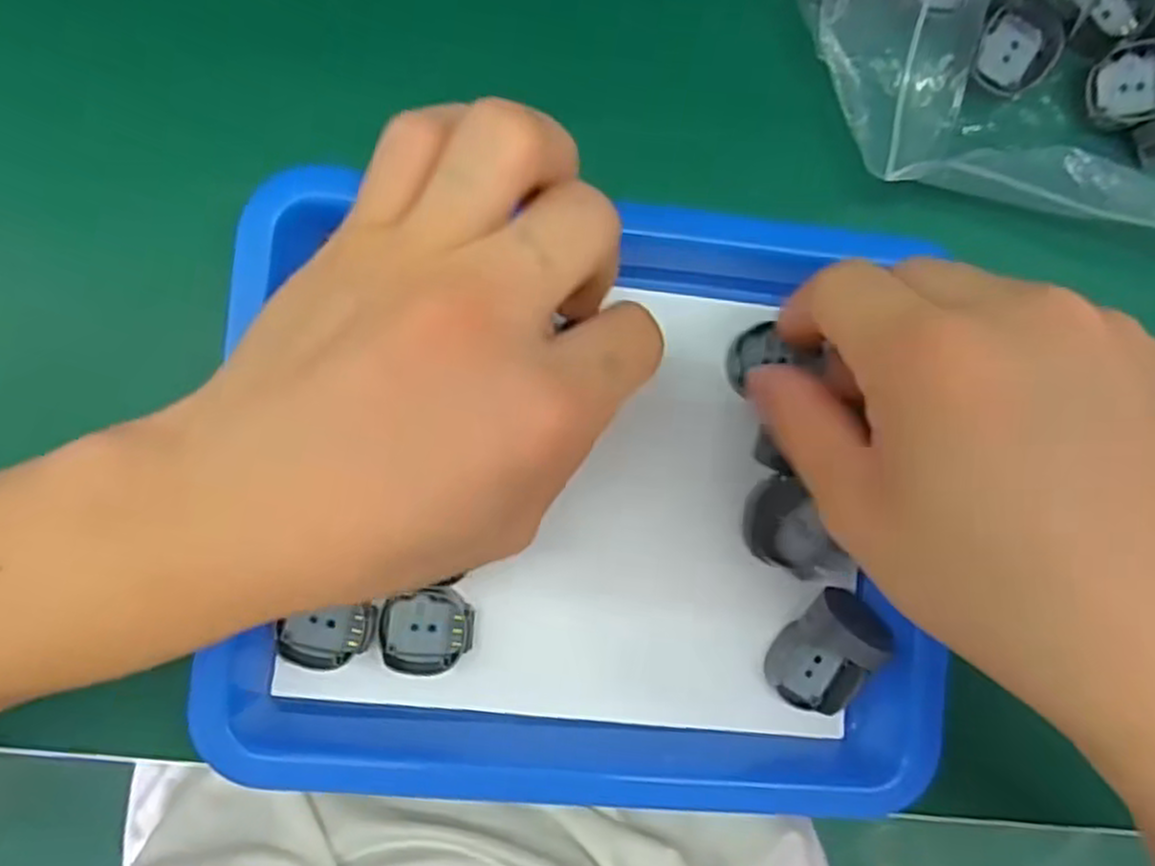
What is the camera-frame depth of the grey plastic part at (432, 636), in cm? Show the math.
Edges: (378, 631), (474, 631)
True size parallel to the image plane ≈ 2.9 cm
Apparent size = 474 - 378 = 96 px
Focal length ≈ 770 px
Depth = focal length × true size / apparent size = 770 × 2.9 / 96 = 23.3 cm
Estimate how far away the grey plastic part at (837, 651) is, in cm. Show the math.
Edges: (869, 605), (785, 700)
True size parallel to the image plane ≈ 3.8 cm
Apparent size = √((869 - 785)² + (700 - 605)²) = 127 px
Depth = focal length × true size / apparent size = 770 × 3.8 / 127 = 23.0 cm
